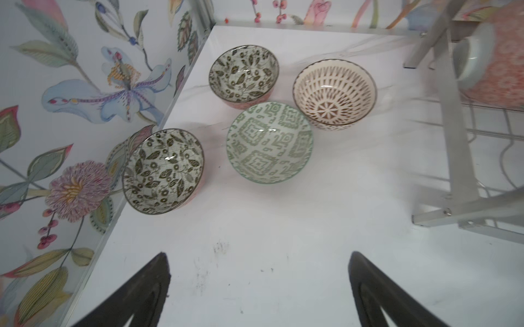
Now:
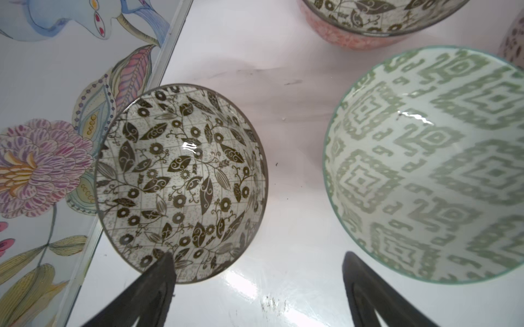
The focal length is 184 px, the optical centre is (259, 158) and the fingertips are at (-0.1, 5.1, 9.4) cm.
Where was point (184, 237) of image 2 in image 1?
[166, 206]
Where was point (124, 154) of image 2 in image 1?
[138, 165]
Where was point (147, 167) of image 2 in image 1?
[148, 174]
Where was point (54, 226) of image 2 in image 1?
[78, 235]
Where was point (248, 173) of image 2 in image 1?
[202, 171]
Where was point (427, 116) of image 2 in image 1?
[280, 130]
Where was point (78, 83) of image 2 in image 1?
[113, 143]
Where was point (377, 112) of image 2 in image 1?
[260, 132]
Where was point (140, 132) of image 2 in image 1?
[147, 155]
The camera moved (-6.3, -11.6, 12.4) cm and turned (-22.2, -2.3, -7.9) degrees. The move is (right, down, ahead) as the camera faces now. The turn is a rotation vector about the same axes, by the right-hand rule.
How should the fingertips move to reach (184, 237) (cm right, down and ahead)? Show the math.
Same point in image 1: (166, 206)
Lens distortion: small
With the camera's turn undone = (166, 206) rotated by (22.2, 2.3, 7.9) degrees = (175, 121)
Shift in y = 121 - 237 = -116 px
Pixels from centre = 121 - 158 = -37 px
Depth = (focal length × move down - pixels from centre × move ahead) / shift = (184 × (-11.6) - (-37) × 12.4) / (-116) = (-2134.4 - (-458.8)) / (-116) = -1675.6 / (-116) = 14.4 cm
Right of the camera ≈ -5.9 cm
Down from the camera ≈ 5.8 cm
From the fingertips = (right, down, depth) - fingertips = (-5.9, 5.8, 14.4) - (-0.1, 5.1, 9.4) = (-5.8, 0.7, 5.0) cm
Between the fingers? no
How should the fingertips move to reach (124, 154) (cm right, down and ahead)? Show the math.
Same point in image 1: (138, 165)
Lens distortion: small
With the camera's turn undone = (138, 165) rotated by (22.2, 2.3, 7.9) degrees = (144, 74)
Shift in y = 74 - 154 = -80 px
Pixels from centre = 74 - 158 = -84 px
Depth = (focal length × move down - pixels from centre × move ahead) / shift = (184 × (-11.6) - (-84) × 12.4) / (-80) = (-2134.4 - (-1041.6)) / (-80) = -1092.8 / (-80) = 13.7 cm
Right of the camera = (x - centre x) × depth / focal length = (124 - 259) × 13.7 / 184 = -10.1 cm
Down from the camera = (y - centre y) × depth / focal length = (154 - 158) × 13.7 / 184 = -0.3 cm
From the fingertips = (right, down, depth) - fingertips = (-10.1, -0.3, 13.7) - (-0.1, 5.1, 9.4) = (-10.0, -5.4, 4.3) cm
Between the fingers? no
